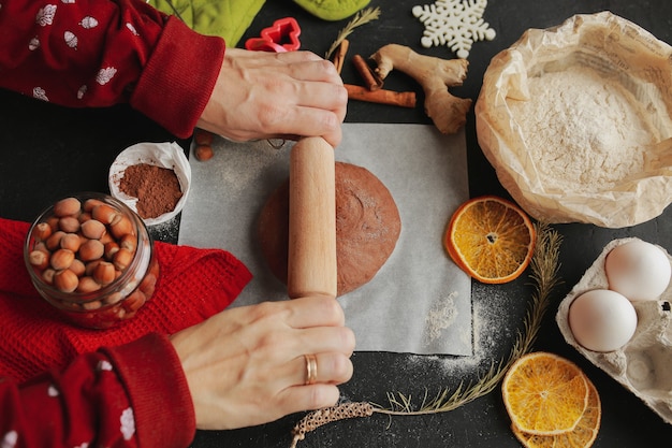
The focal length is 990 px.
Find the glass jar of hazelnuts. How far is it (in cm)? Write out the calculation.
Position in the image: (91, 259)
Endpoints: (48, 207), (135, 313)
Size in pixels = √((135 − 48)² + (313 − 207)²) = 137 px
Real size ≈ 9.1 cm
Depth = focal length × real size ÷ size in pixels = 990 × 9.1 ÷ 137 = 65.8 cm
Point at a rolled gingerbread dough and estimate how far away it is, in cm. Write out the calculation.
Position in the image: (352, 227)
Endpoints: (259, 237), (400, 219)
Size in pixels = √((400 − 259)² + (237 − 219)²) = 142 px
Real size ≈ 10.9 cm
Depth = focal length × real size ÷ size in pixels = 990 × 10.9 ÷ 142 = 76.0 cm
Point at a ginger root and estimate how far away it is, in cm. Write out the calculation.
Position in the image: (429, 83)
Endpoints: (385, 45), (466, 115)
Size in pixels = √((466 − 385)² + (115 − 45)²) = 107 px
Real size ≈ 8.5 cm
Depth = focal length × real size ÷ size in pixels = 990 × 8.5 ÷ 107 = 78.6 cm
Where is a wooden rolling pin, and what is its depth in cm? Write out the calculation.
Position in the image: (312, 220)
Endpoints: (310, 293), (312, 136)
Size in pixels = √((312 − 310)² + (293 − 136)²) = 157 px
Real size ≈ 11.2 cm
Depth = focal length × real size ÷ size in pixels = 990 × 11.2 ÷ 157 = 70.6 cm
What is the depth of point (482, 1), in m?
0.831
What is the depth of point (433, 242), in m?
0.773
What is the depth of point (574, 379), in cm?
73.2
